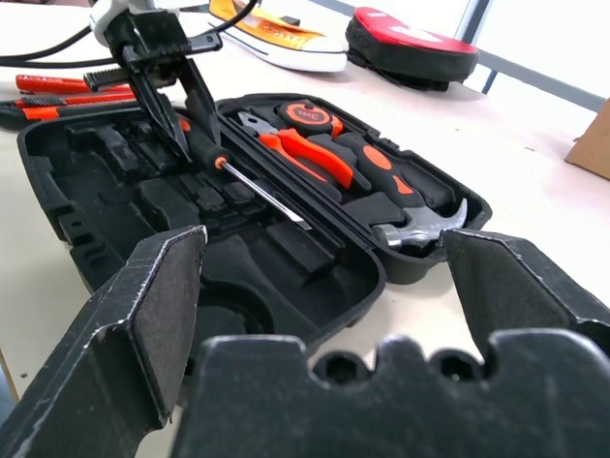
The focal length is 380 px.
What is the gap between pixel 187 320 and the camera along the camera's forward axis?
8.5 centimetres

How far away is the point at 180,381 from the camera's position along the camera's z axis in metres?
0.076

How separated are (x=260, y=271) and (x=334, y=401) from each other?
0.563ft

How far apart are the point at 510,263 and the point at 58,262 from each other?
226 mm

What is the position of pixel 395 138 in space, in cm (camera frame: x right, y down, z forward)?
(10.8, -10.8, 45.7)

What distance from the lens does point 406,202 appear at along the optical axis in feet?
0.965

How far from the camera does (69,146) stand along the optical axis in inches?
10.79

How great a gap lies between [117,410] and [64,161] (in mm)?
255

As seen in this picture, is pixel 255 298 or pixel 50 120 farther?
pixel 50 120

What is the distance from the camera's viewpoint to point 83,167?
26.4 cm

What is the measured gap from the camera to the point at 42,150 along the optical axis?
257 mm

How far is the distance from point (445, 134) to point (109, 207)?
0.424 metres

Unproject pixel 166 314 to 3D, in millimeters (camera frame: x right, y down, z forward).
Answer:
(-26, 16, 71)

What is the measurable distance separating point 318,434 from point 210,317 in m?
0.156

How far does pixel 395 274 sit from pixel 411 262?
14 millimetres

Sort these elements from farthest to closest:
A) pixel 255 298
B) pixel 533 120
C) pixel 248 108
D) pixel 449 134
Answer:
pixel 533 120, pixel 449 134, pixel 248 108, pixel 255 298

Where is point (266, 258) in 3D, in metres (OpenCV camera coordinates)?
(-0.023, 0.017, 0.228)

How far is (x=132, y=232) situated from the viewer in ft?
0.747

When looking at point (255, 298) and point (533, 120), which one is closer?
point (255, 298)

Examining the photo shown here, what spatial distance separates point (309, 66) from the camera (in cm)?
55.7

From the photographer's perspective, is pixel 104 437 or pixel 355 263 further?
pixel 355 263

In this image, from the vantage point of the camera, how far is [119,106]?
0.300 meters

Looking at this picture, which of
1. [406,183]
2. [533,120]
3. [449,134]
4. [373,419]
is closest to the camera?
[373,419]
